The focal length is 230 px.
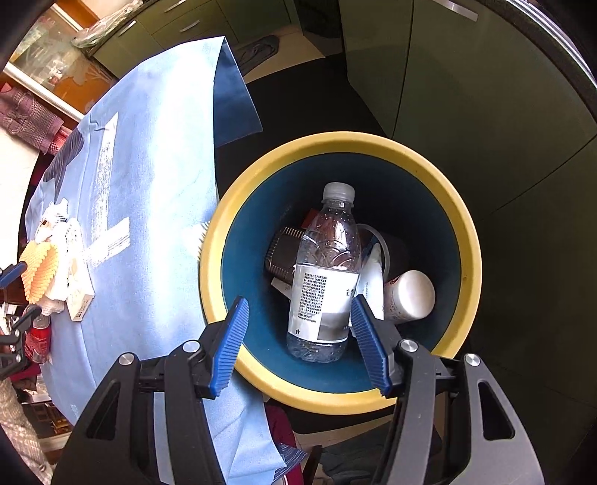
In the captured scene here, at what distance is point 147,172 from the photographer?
161mm

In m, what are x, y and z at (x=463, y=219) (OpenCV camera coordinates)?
(0.130, -0.021, 0.144)

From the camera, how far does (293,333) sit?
20.2 centimetres

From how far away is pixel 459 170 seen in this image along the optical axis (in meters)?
0.413

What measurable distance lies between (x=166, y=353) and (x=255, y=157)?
3.024ft

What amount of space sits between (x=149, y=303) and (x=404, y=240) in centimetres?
25.1

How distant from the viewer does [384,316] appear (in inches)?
7.59

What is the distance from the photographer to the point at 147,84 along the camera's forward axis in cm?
18.5

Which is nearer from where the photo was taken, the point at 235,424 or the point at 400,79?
the point at 235,424

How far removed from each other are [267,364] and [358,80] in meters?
1.000

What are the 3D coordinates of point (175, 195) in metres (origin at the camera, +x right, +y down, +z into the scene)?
(-0.105, -0.044, 0.175)

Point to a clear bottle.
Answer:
(325, 269)

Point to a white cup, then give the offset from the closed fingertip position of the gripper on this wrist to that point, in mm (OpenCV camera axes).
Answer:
(410,294), offset (100, 6, 54)

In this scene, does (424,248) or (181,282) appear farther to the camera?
(424,248)

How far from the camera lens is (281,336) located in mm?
236

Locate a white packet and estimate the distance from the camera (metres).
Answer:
(371,279), 0.196 metres

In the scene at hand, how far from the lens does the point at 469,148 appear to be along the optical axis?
0.341 meters

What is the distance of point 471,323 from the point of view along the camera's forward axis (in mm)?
129

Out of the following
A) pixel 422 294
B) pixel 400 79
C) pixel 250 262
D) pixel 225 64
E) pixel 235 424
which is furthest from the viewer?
pixel 400 79

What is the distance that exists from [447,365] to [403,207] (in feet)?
0.556
